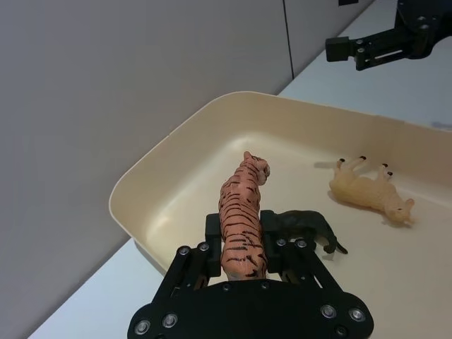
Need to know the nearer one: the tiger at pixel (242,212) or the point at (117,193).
The tiger at pixel (242,212)
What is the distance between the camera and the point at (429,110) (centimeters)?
Roughly 39.0 centimeters
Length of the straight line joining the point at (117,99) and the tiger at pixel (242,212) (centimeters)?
Roughly 19.9 centimeters
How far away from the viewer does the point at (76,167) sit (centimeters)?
Roughly 27.6 centimeters
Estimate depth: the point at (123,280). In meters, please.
Roughly 0.303 meters
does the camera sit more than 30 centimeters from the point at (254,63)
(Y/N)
Y
